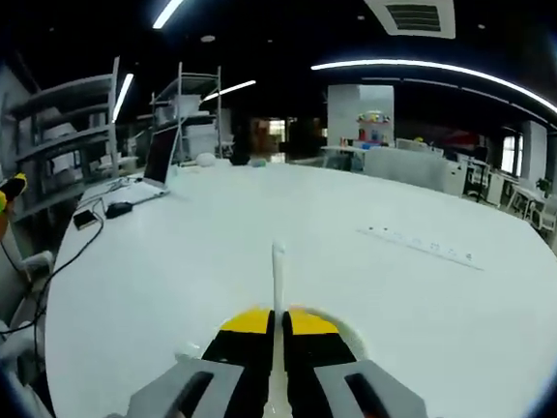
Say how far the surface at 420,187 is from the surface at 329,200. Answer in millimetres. Approximately 601 mm.
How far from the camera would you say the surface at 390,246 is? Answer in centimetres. Approximately 33.1 cm.
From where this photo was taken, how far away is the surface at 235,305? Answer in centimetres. Approximately 22.1 cm.
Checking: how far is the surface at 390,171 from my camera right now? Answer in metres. Approximately 0.927 m.
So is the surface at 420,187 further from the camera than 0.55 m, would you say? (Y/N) Y.
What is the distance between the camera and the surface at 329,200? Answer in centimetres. Approximately 57.7 cm.
